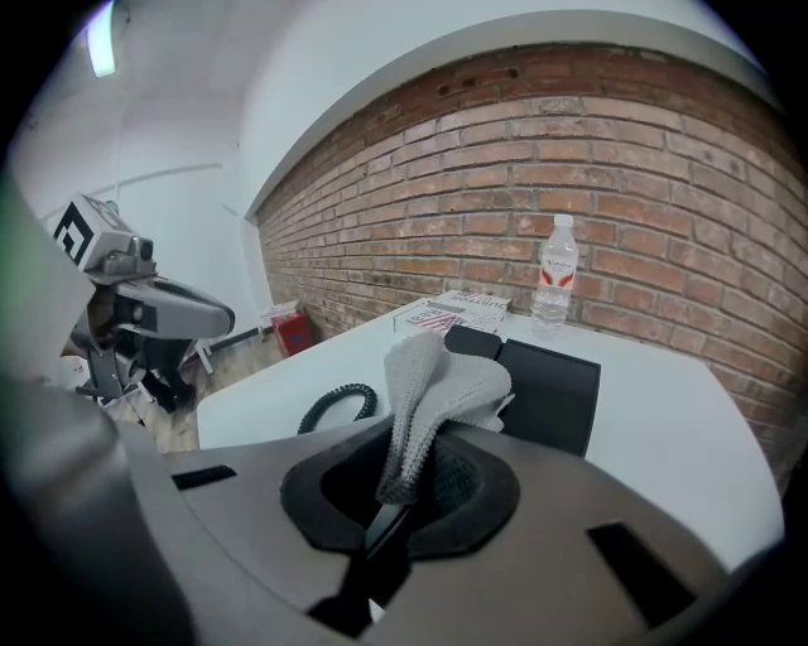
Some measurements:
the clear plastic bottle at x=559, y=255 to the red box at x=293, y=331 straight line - 133.3 cm.
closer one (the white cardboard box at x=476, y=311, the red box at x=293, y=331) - The white cardboard box.
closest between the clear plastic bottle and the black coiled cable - The black coiled cable.
